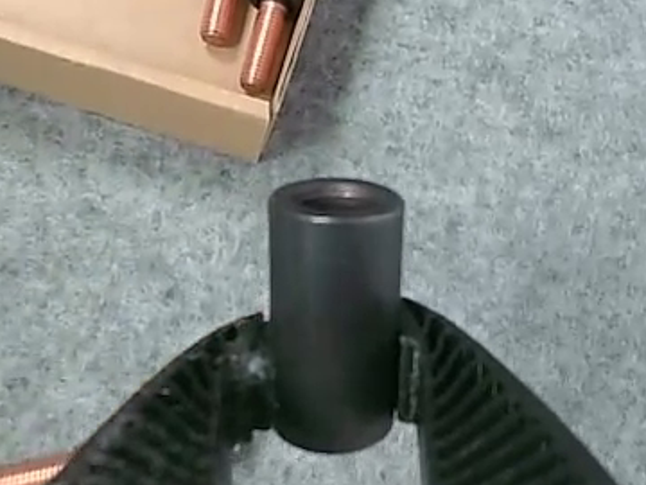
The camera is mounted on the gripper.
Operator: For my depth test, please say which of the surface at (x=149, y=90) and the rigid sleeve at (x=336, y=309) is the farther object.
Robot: the surface at (x=149, y=90)
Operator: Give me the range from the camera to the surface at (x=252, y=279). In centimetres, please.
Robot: roughly 26.5 cm
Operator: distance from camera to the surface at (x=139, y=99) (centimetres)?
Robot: roughly 24.9 cm
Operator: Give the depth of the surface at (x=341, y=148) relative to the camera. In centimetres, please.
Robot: roughly 27.7 cm
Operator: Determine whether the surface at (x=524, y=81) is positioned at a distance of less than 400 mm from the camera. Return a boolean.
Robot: true
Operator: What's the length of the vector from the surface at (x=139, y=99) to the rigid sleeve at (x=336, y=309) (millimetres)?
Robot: roughly 154 mm
